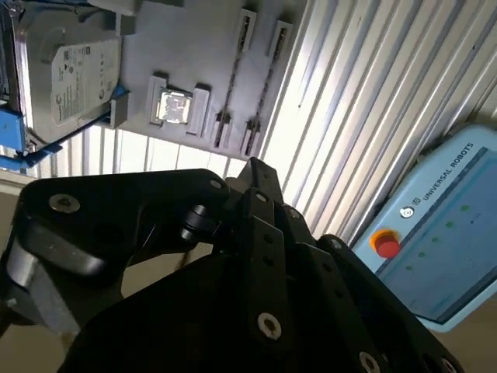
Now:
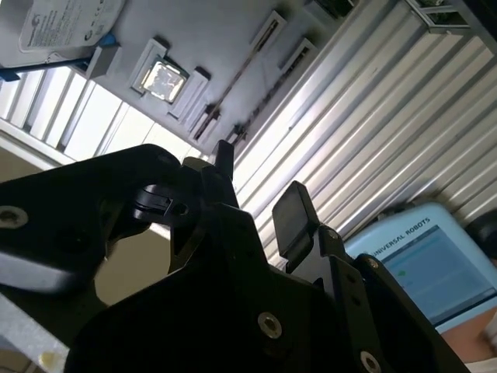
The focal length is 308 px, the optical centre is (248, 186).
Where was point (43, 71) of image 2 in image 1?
[82, 135]
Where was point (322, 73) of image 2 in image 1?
[310, 41]
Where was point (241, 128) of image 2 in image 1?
[253, 122]
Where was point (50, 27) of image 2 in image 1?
[70, 100]
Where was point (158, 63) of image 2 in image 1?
[163, 94]
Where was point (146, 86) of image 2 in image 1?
[161, 117]
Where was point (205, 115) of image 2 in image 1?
[217, 123]
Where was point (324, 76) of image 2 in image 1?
[313, 43]
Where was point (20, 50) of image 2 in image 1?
[56, 126]
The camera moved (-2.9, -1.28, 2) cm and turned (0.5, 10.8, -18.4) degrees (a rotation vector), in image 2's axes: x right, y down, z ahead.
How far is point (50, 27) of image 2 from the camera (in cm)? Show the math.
Match in image 1: (70, 100)
Lens distortion: small
With the camera's turn undone = (70, 100) rotated by (-0.5, -10.8, 18.4) degrees = (27, 24)
Shift in x = 27 - 50 = -23 px
Pixels from centre = 27 - 248 = -221 px
Depth = (focal length × move right - pixels from centre × move ahead) / shift = (308 × (-2.9) - (-221) × 2) / (-23) = (-893.2 - (-442)) / (-23) = -451.2 / (-23) = 19.6 cm
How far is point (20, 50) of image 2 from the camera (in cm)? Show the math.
Match in image 1: (56, 126)
Lens distortion: small
With the camera's turn undone = (56, 126) rotated by (-0.5, -10.8, 18.4) degrees = (0, 45)
Shift in x = 0 - 20 = -20 px
Pixels from centre = 0 - 248 = -248 px
Depth = (focal length × move right - pixels from centre × move ahead) / shift = (308 × (-2.9) - (-248) × 2) / (-20) = (-893.2 - (-496)) / (-20) = -397.2 / (-20) = 19.9 cm
